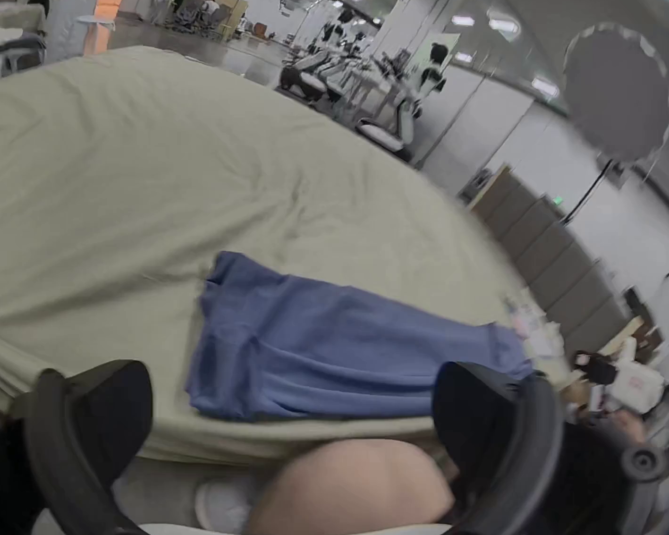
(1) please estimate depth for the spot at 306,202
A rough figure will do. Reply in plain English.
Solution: The spot at 306,202 appears at a camera distance of 16 inches.
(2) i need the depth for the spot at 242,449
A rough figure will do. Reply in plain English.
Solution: In this image, the depth of the spot at 242,449 is roughly 6 inches.
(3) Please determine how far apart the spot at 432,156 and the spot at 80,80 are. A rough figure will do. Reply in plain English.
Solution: The segment joining the spot at 432,156 and the spot at 80,80 has a length of 159 inches.
